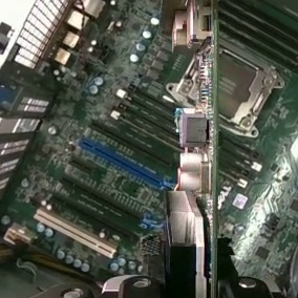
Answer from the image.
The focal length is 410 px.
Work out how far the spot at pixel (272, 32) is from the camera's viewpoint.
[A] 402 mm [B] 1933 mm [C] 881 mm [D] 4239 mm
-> [A] 402 mm
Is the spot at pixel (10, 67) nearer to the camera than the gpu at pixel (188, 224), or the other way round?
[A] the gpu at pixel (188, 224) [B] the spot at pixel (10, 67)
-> [A] the gpu at pixel (188, 224)
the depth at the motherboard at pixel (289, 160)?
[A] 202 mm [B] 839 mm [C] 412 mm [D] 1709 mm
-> [C] 412 mm
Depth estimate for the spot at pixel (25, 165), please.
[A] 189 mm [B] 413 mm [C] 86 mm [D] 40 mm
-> [B] 413 mm
